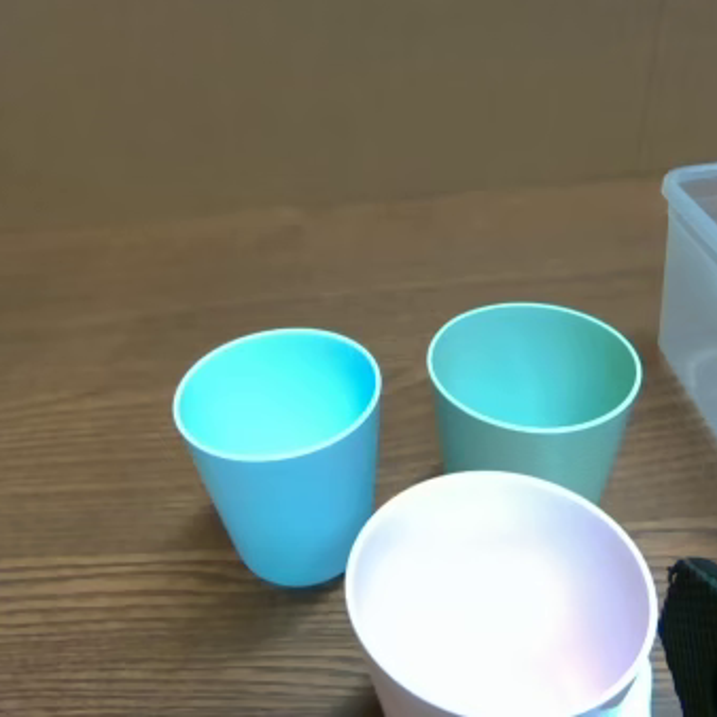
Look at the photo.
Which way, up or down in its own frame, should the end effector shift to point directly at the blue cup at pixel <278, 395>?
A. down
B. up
A
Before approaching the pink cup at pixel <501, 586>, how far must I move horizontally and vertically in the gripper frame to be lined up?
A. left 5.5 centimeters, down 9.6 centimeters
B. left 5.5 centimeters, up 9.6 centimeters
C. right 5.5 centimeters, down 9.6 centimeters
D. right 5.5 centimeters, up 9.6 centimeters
C
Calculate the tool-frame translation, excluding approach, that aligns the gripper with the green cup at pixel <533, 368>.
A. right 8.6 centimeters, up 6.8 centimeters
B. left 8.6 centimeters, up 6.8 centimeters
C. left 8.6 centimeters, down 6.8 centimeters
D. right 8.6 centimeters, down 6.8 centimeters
D
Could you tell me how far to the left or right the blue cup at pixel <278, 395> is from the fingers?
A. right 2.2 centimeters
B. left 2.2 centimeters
B
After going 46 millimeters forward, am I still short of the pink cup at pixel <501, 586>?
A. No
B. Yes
B
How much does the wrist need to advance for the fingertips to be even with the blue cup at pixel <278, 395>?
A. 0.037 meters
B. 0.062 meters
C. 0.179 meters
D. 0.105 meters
C
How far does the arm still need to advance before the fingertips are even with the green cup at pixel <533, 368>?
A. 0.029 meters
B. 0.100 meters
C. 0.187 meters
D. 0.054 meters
C
